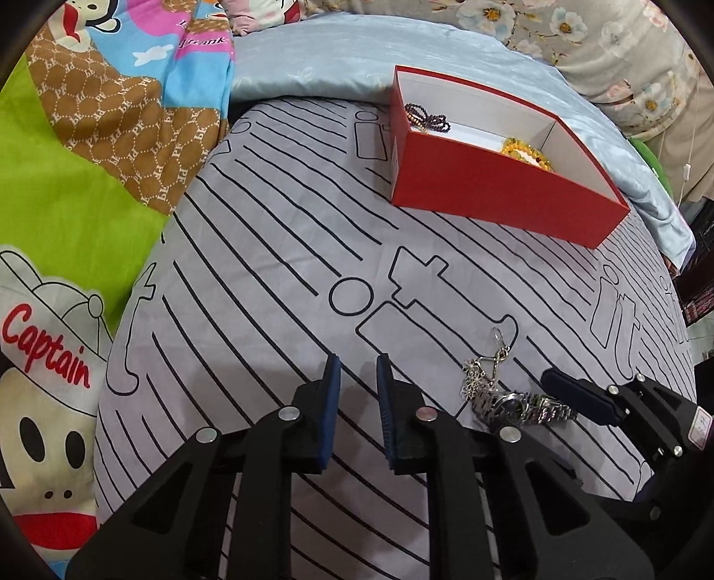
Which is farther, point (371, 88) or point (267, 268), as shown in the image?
point (371, 88)

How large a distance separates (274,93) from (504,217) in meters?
0.30

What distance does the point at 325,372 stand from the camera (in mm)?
104

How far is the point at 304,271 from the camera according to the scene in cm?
16.5

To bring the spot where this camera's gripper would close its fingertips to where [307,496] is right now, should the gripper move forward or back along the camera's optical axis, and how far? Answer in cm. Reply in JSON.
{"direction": "back", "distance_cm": 2.3}

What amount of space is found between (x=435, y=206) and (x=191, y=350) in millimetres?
194

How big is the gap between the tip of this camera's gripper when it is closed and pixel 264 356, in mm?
50

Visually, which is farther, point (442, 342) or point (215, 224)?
point (215, 224)

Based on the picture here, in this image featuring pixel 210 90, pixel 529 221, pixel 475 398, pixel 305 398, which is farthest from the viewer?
pixel 210 90

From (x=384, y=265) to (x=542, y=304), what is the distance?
12.2 cm

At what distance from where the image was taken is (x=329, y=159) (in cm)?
22.2

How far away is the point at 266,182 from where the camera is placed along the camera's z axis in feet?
0.66

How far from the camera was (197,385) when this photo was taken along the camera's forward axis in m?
0.12

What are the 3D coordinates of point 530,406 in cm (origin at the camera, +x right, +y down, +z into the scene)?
(10.4, 7.0, 13.0)

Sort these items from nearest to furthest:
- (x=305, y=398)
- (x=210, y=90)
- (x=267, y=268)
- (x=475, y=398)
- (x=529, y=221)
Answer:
(x=305, y=398), (x=475, y=398), (x=267, y=268), (x=529, y=221), (x=210, y=90)

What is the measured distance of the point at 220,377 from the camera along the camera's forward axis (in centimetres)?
13.0

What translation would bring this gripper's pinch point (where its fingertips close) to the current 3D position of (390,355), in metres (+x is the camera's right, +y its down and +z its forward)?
(0.018, 0.001, 0.015)

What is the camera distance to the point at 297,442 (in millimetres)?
69

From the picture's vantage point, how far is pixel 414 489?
0.11m

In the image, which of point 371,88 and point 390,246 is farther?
point 371,88

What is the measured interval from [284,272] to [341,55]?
375mm

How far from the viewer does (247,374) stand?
133 millimetres

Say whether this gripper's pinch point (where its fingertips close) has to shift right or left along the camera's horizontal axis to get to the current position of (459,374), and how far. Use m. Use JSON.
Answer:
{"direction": "right", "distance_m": 0.059}

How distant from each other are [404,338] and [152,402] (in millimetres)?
154

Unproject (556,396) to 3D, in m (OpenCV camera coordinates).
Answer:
(0.120, 0.064, 0.124)

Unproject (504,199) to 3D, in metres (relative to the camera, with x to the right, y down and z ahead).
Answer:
(0.112, -0.069, 0.179)

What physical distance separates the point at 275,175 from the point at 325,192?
4.9 cm
